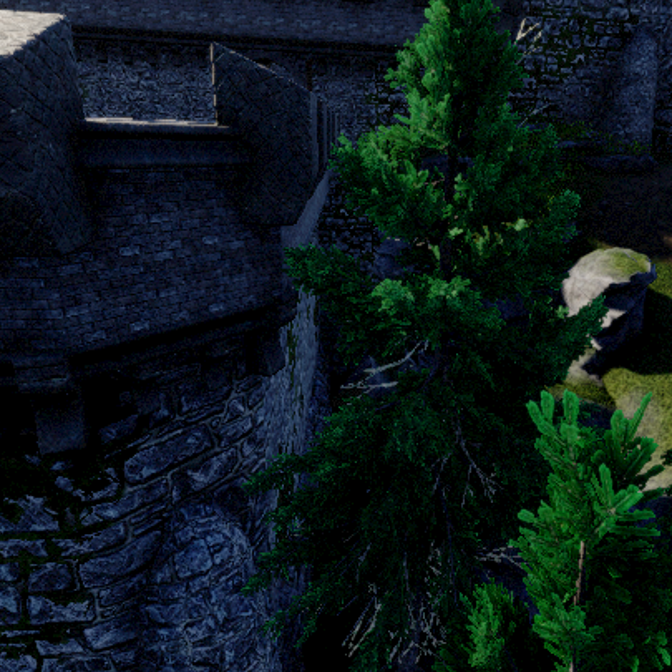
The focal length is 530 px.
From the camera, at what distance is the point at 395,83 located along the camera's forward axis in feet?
24.1

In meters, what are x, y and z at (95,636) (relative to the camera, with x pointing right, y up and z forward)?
(-3.59, -4.58, 8.87)

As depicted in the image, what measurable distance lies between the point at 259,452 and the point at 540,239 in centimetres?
631

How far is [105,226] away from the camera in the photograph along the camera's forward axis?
6558mm

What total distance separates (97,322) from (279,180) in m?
2.94

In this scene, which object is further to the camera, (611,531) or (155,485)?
(155,485)

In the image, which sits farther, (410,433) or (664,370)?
(664,370)

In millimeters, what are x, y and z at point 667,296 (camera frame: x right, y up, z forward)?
(10269, 1233, 15109)

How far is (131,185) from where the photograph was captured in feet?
21.7

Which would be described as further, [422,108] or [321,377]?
[321,377]

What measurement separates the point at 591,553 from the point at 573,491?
423 mm

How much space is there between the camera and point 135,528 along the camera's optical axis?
8.58 meters

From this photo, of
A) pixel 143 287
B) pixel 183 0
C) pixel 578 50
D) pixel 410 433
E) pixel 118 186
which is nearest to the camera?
pixel 410 433

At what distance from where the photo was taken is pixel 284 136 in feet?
23.8

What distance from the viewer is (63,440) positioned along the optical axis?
7107 millimetres

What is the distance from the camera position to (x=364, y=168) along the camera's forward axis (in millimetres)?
6754

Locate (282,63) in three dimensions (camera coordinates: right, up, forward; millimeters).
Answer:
(-2142, 11679, 22966)

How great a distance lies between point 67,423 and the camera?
711 centimetres

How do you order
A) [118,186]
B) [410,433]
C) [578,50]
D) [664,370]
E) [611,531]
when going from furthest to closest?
1. [578,50]
2. [664,370]
3. [118,186]
4. [410,433]
5. [611,531]

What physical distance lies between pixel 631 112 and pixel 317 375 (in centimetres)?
1991

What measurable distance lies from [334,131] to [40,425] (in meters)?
12.6

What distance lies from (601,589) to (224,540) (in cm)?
721

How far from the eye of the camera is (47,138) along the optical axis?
545cm
